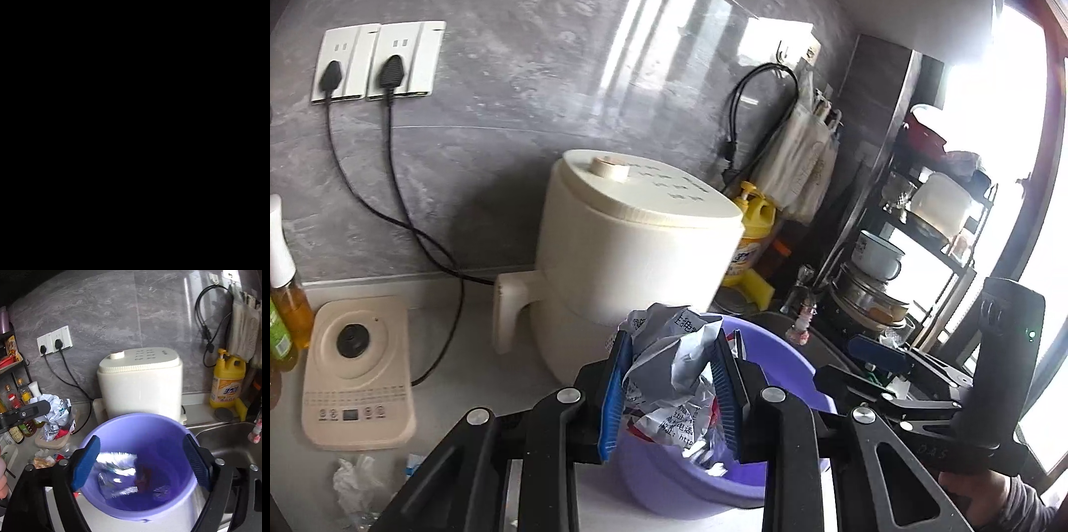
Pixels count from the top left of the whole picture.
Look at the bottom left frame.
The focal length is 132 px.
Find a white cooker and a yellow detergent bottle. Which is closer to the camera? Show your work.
White cooker: pixel (141, 381), depth ≈ 25.1 cm
Yellow detergent bottle: pixel (227, 380), depth ≈ 40.3 cm
Compare the depths: 25.1 < 40.3
Answer: white cooker
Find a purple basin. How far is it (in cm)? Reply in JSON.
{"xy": [119, 425], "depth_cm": 25.6}
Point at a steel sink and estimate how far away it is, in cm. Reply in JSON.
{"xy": [237, 446], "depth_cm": 44.3}
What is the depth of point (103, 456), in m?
0.238
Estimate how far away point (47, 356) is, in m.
0.433
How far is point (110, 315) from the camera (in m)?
0.370
